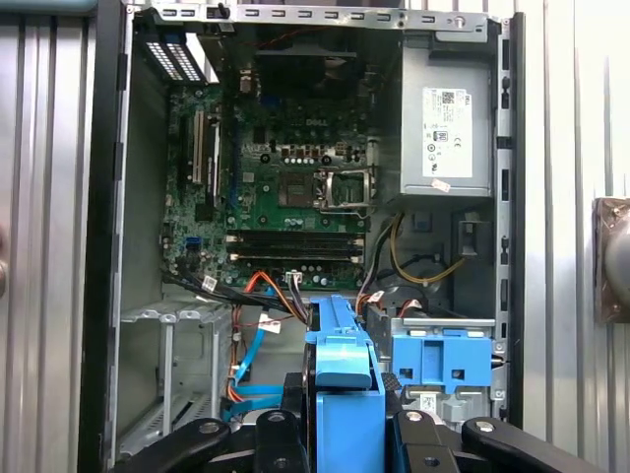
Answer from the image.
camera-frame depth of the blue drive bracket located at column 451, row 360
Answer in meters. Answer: 0.316 meters.
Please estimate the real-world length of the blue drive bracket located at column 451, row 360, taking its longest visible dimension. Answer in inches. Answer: 3.2 inches.
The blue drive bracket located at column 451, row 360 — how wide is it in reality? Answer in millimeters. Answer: 41 millimeters.
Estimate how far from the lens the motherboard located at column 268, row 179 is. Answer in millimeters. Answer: 473 millimeters.
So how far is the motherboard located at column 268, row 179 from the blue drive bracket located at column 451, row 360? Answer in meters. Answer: 0.285 meters.
